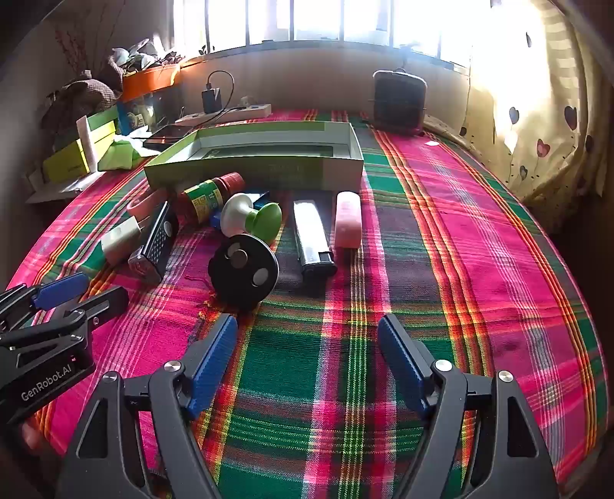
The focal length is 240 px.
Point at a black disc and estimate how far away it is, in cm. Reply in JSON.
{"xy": [244, 266], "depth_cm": 13.0}
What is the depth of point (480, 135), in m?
0.452
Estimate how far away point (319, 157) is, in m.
0.197
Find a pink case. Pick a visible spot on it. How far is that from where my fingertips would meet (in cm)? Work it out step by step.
Where the fingertips would meet: pixel (307, 322), depth ≈ 12.9 cm
Pink case: pixel (348, 218), depth ≈ 15.4 cm
Forward = object depth - fingertip depth = 15.4 - 12.9 = 2.5 cm
Right of the fingertips ≈ 2.8 cm
Down from the fingertips ≈ -6.2 cm
Straight-line distance = sqrt(forward^2 + right^2 + down^2) = sqrt(2.5^2 + 2.8^2 + (-6.2)^2) = 7.2 cm
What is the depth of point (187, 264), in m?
0.154
